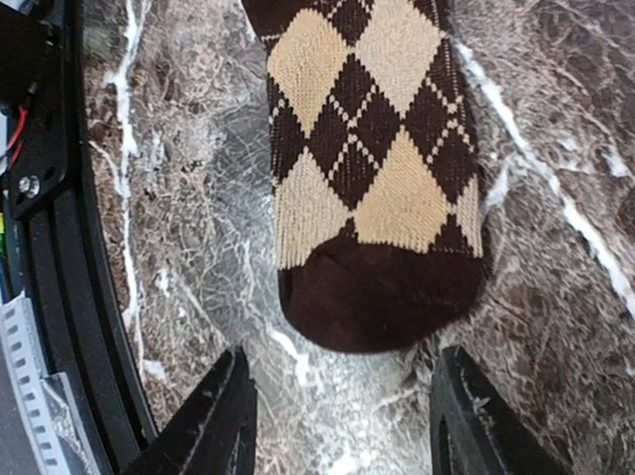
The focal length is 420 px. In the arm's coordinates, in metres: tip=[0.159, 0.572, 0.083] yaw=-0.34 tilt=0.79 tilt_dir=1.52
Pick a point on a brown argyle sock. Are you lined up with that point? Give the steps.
Brown argyle sock: pixel (381, 248)
Spot straight below the gripper: (391, 339)
Error right in the image ~ -0.002 m
Error up in the image ~ 0.029 m
Image right, in the arm's axes = (cos(yaw), sin(yaw)) = (cos(-0.34), sin(-0.34)) = (0.943, -0.333)
Image up, in the arm's axes = (-sin(yaw), cos(yaw)) = (0.333, 0.943)
Move = error right * image right + error up * image up = -0.002 * (0.943, -0.333) + 0.029 * (0.333, 0.943) = (0.008, 0.028) m
Target = tip + move = (0.159, 0.572) + (0.008, 0.028) = (0.167, 0.600) m
Distance to move = sqrt(0.008**2 + 0.028**2) = 0.029 m
Lined up (within 0.02 m)? 0.029 >= 0.02, so no
